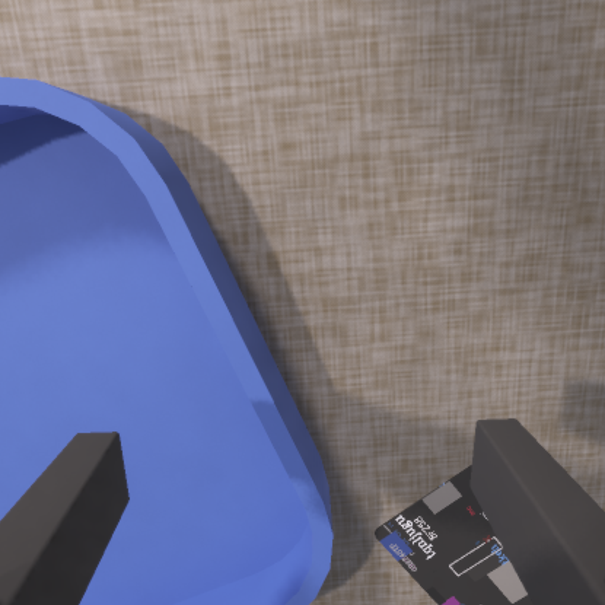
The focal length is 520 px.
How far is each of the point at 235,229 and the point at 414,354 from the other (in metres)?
0.075

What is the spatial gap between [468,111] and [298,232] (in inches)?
2.52

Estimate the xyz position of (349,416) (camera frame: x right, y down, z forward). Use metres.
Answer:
(0.017, 0.042, 0.187)

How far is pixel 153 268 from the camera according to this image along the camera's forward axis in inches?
6.75

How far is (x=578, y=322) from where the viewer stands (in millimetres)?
178

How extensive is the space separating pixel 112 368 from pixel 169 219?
6.5cm

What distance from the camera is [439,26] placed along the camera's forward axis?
157mm

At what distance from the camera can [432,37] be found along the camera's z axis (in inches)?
6.21

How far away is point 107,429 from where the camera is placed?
0.607ft

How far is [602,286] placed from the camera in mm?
175

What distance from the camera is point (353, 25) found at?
0.516ft

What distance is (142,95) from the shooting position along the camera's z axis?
0.532 feet

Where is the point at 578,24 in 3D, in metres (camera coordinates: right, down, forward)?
(0.081, -0.082, 0.157)
